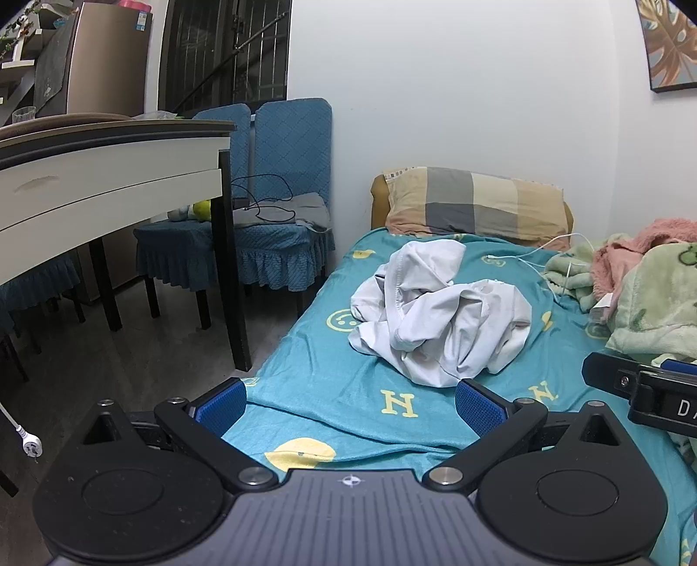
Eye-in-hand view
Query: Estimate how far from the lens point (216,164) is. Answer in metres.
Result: 0.725
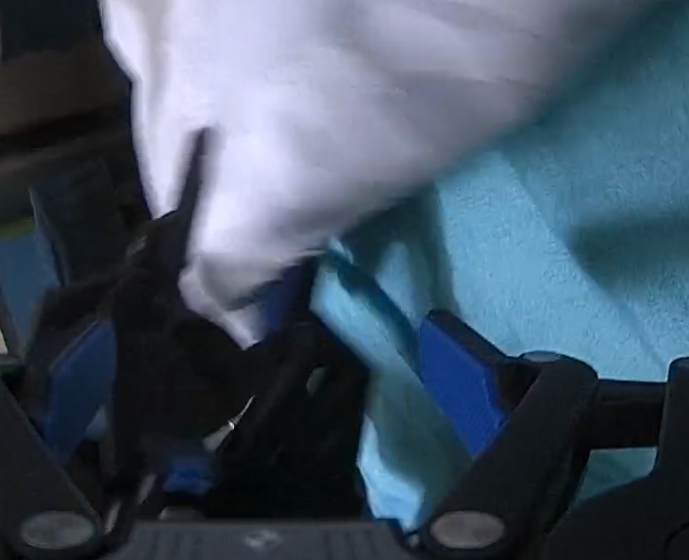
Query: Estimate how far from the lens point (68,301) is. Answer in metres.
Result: 0.191
